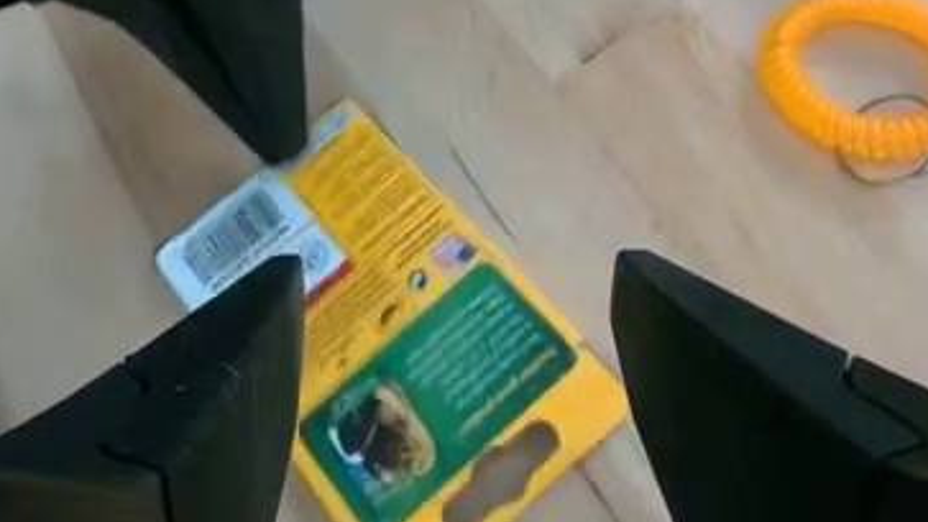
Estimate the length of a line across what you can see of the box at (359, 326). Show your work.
Real span ≈ 11.1 cm
Endpoints: (236, 193), (525, 505)
Span in the image = √((525 - 236)² + (505 - 193)²) = 425 px
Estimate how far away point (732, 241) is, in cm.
20.6
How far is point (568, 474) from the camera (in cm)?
19.3
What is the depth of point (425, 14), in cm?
25.9
